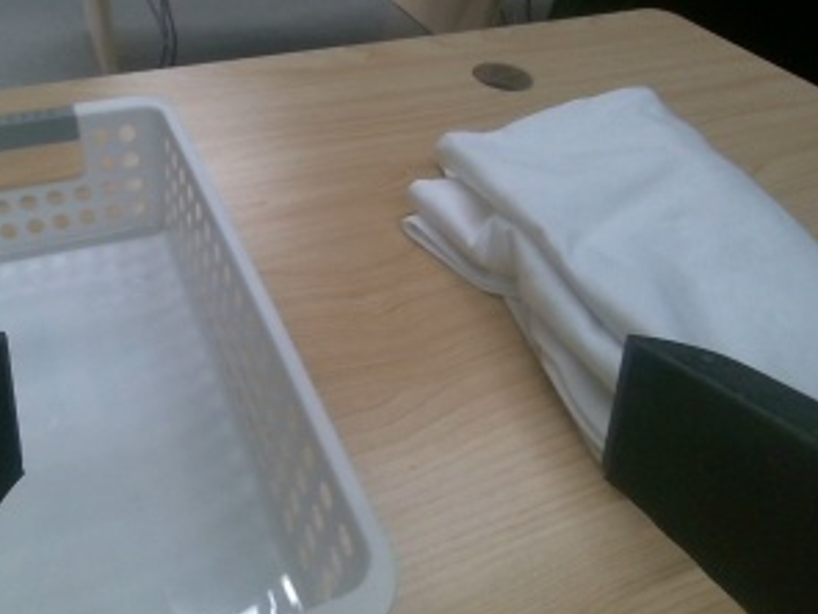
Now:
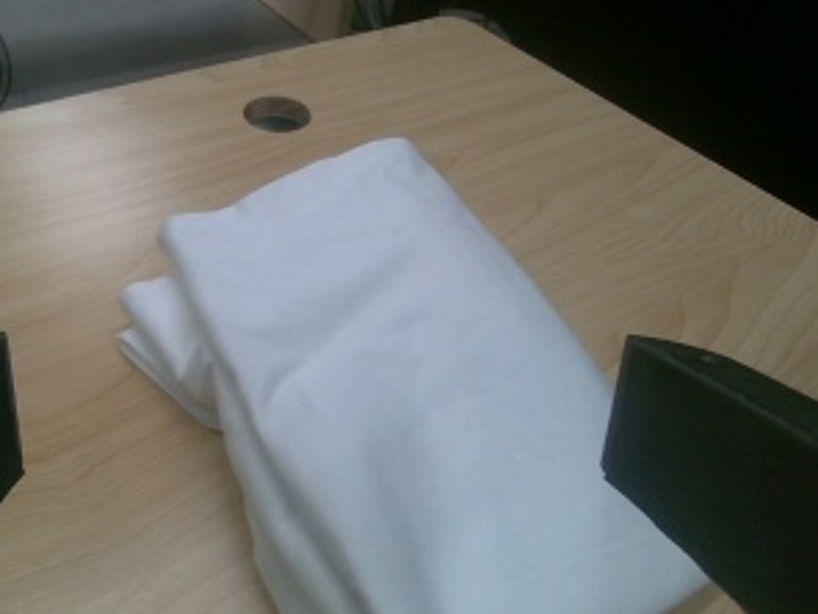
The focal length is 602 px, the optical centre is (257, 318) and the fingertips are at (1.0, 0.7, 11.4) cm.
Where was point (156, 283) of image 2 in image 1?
[437, 181]
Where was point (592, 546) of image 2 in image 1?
out of view
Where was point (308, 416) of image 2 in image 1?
[603, 264]
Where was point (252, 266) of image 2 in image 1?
[535, 167]
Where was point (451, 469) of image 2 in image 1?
[723, 318]
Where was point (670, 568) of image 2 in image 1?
out of view
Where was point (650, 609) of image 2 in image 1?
out of view
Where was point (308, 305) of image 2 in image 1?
[589, 195]
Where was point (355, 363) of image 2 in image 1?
[635, 238]
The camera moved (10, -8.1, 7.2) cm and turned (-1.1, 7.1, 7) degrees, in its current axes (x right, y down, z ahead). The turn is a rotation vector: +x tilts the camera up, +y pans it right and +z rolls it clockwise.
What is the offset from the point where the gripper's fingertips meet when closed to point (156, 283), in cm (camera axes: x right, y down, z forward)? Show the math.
Same point in image 1: (437, 181)
Lens distortion: small
Without the rotation = (437, 181) rotated by (1.1, -7.1, -7) degrees = (341, 157)
Shift in x = 341 - 156 = 185 px
Pixels from centre = 341 - 257 = 84 px
Depth = (focal length * move right - pixels from centre * move ahead) / shift = (602 * 10 - 84 * 7.2) / 185 = (6020 - 604.8) / 185 = 5415.2 / 185 = 29.3 cm
Right of the camera = (x - centre x) * depth / focal length = (156 - 257) * 29.3 / 602 = -4.9 cm
Down from the camera = (y - centre y) * depth / focal length = (283 - 318) * 29.3 / 602 = -1.7 cm
Offset = (right, down, depth) - fingertips = (-4.9, -1.7, 29.3) - (1.0, 0.7, 11.4) = (-5.9, -2.4, 17.9) cm
Between the fingers? no
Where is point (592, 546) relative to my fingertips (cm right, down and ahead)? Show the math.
Same point in image 1: out of view, so can't triangulate
Depth by eye ~ 19.8 cm
Right of the camera = (x - centre x) * depth / focal length = (592 - 257) * 19.8 / 602 = 11.0 cm
Down from the camera = (y - centre y) * depth / focal length = (546 - 318) * 19.8 / 602 = 7.5 cm
Offset = (right, down, depth) - fingertips = (11.0, 7.5, 19.8) - (1.0, 0.7, 11.4) = (10.0, 6.8, 8.4) cm
Between the fingers? no
